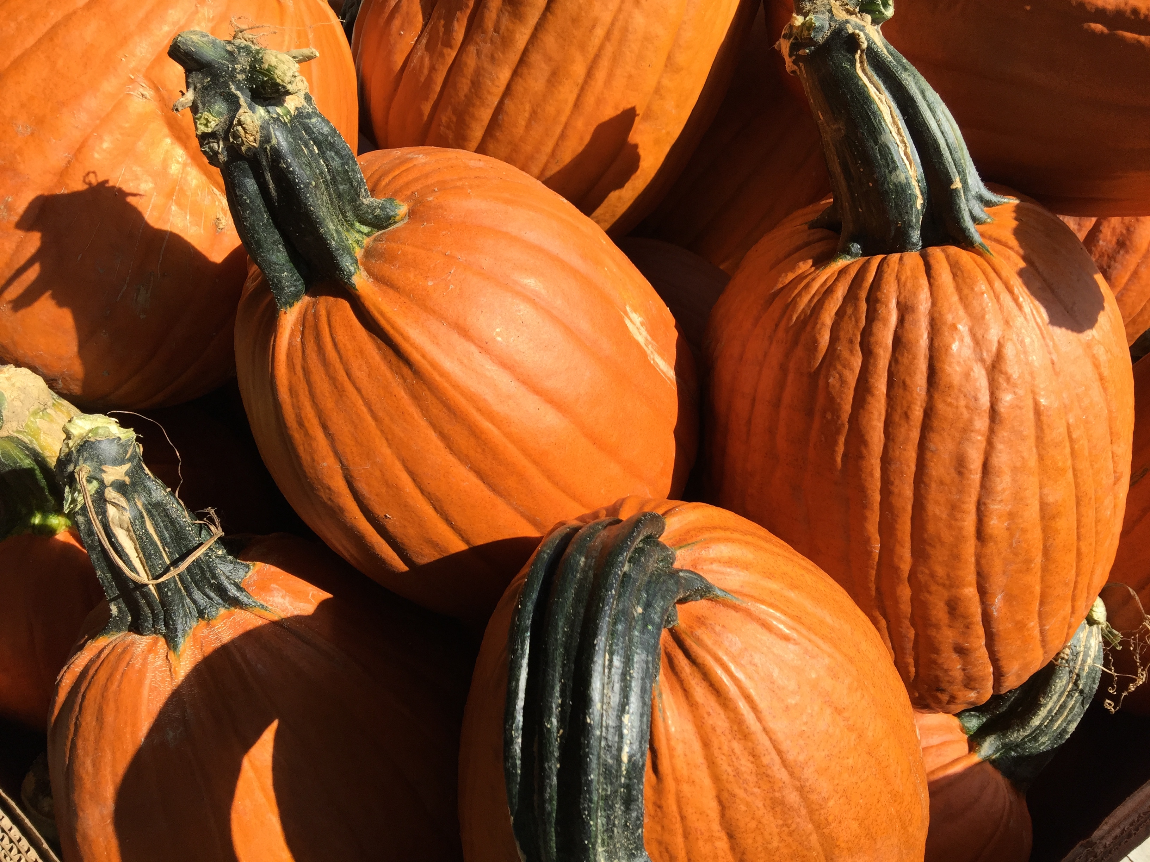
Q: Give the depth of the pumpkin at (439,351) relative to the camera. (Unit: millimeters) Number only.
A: 564
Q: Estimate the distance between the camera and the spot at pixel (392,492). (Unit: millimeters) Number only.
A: 582
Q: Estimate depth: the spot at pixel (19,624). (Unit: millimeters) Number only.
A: 732
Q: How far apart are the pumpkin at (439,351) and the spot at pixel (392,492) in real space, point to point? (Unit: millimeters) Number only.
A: 81
